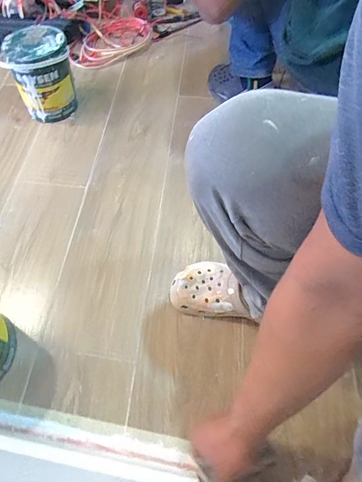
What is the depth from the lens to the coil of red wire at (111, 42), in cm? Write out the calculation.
Opposite edges: (70, 47), (151, 39)
Actual span parallel to the image plane: about 29.8 cm
Apparent span = sqrt((151 - 70)^2 + (47 - 39)^2) = 81 px
Focal length: about 330 px
Distance from the camera = focal length * actual span / apparent span = 330 * 29.8 / 81 = 121.4 cm
